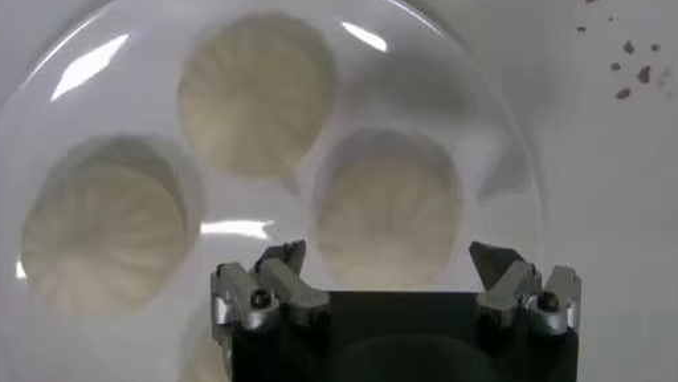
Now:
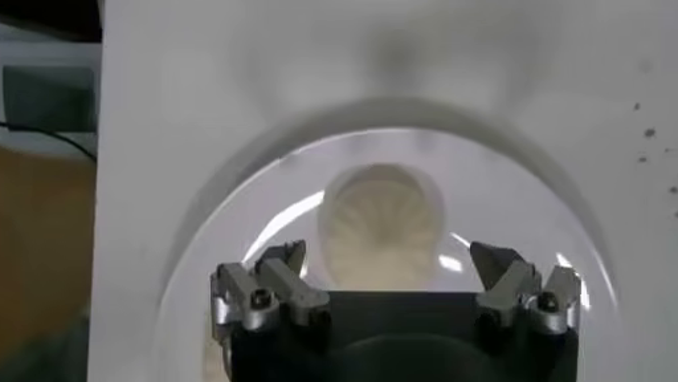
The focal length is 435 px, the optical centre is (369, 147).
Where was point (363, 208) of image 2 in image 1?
[238, 77]
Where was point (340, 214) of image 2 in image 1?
[211, 83]
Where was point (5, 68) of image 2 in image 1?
out of view
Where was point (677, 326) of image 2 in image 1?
[612, 224]
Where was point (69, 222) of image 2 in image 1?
hidden
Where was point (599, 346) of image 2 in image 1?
[519, 243]
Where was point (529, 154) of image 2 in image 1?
[445, 19]
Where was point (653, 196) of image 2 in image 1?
[592, 74]
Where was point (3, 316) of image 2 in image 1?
out of view
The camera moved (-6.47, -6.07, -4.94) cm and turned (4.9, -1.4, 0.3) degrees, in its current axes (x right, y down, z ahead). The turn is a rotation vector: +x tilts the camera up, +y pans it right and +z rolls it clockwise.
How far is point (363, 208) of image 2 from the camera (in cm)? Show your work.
Same point in image 1: (238, 77)
Lens distortion: small
With the camera's turn undone = (238, 77) rotated by (-4.9, 1.4, -0.3) degrees = (250, 116)
Shift in x = 250 − 363 = -113 px
Pixels from centre = 250 − 369 = -119 px
Depth = (focal length × move right − pixels from centre × move ahead) / shift = (435 × (-6.47) − (-119) × (-4.94)) / (-113) = (-2814.45 − 587.86) / (-113) = -3402.31 / (-113) = 30.1 cm
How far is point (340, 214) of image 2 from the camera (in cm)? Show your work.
Same point in image 1: (211, 83)
Lens distortion: small
With the camera's turn undone = (211, 83) rotated by (-4.9, 1.4, -0.3) degrees = (224, 122)
Shift in x = 224 − 340 = -116 px
Pixels from centre = 224 − 369 = -145 px
Depth = (focal length × move right − pixels from centre × move ahead) / shift = (435 × (-6.47) − (-145) × (-4.94)) / (-116) = (-2814.45 − 716.3) / (-116) = -3530.75 / (-116) = 30.4 cm
